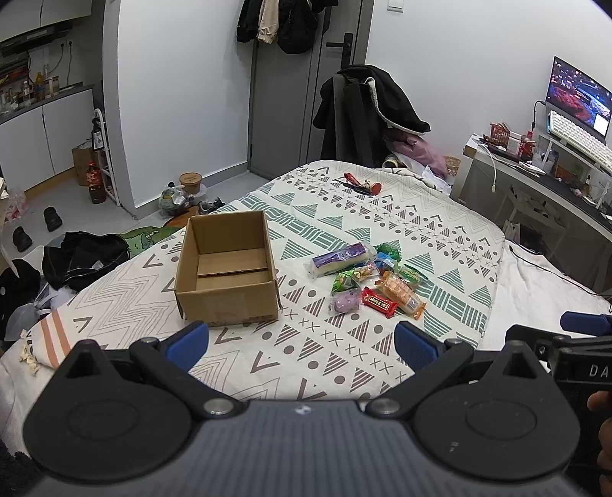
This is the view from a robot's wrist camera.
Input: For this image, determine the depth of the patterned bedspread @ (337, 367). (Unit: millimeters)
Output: About 399 millimeters
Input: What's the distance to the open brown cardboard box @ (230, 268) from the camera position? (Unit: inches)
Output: About 22.1 inches
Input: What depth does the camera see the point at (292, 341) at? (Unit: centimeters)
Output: About 43.8 centimeters
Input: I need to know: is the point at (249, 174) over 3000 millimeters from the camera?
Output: No
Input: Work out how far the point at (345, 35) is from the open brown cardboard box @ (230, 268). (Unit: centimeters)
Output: About 137.0 centimeters
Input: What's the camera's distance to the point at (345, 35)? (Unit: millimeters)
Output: About 1157 millimeters
